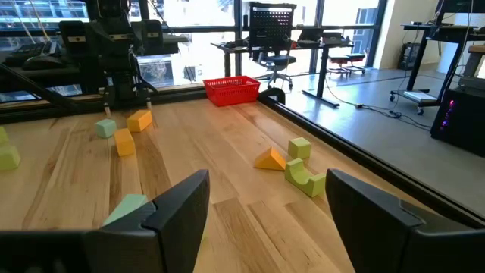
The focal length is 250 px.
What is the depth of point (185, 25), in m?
3.715
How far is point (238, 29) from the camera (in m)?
4.030
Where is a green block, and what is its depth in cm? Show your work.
Pixel: (298, 144)
Endpoints: (288, 147), (310, 147)
Apparent span = 310 - 288 = 22 px
True span: about 4.0 cm
Depth = focal length * true span / apparent span = 250 * 4.0 / 22 = 45.5 cm
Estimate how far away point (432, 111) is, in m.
3.249
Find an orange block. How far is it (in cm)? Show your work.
Pixel: (270, 160)
Endpoints: (258, 156), (284, 160)
Apparent span = sqrt((284 - 258)^2 + (160 - 156)^2) = 26 px
True span: about 4.7 cm
Depth = focal length * true span / apparent span = 250 * 4.7 / 26 = 45.2 cm
